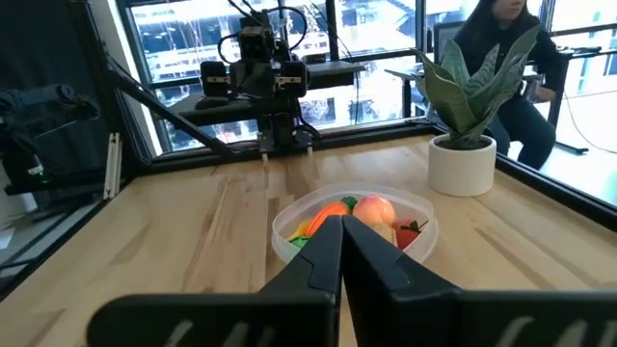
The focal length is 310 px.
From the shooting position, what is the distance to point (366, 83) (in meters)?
2.686

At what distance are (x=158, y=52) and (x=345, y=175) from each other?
8.775 feet

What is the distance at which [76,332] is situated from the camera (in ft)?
1.028

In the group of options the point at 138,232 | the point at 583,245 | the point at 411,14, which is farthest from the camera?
the point at 411,14

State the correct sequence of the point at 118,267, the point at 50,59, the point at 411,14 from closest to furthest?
1. the point at 118,267
2. the point at 50,59
3. the point at 411,14

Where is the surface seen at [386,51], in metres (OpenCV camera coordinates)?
(0.631, -1.062, 2.663)

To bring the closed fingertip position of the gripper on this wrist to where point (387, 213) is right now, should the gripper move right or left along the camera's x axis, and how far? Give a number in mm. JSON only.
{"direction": "right", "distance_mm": 84}

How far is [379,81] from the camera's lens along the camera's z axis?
8.783 feet

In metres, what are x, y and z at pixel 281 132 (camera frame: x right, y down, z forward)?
(-0.071, -0.101, 0.732)

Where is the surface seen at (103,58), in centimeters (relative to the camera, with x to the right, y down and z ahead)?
(-37.5, -21.1, 55.6)

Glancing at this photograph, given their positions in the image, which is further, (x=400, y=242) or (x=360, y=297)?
(x=400, y=242)

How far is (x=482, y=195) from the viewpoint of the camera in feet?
1.643

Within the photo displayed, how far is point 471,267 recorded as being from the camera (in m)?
0.346

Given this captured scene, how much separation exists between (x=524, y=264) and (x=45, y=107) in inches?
32.88

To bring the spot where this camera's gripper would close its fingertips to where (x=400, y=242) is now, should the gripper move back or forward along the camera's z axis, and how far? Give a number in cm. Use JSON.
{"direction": "forward", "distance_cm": 24.0}

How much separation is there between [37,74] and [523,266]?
995 mm

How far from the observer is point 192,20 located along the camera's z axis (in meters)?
2.586

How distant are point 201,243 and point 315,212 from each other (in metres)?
0.168

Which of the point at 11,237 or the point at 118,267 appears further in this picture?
the point at 11,237

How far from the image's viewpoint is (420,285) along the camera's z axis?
0.198 feet

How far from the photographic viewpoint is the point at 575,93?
254.4 cm

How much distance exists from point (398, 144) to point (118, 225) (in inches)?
24.13

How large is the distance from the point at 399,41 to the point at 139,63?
7.350 ft

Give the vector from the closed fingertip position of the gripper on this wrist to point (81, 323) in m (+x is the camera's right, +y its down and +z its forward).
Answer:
(-0.251, 0.135, 0.213)

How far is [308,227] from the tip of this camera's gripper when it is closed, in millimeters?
279

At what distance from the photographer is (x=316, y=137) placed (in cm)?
78.7
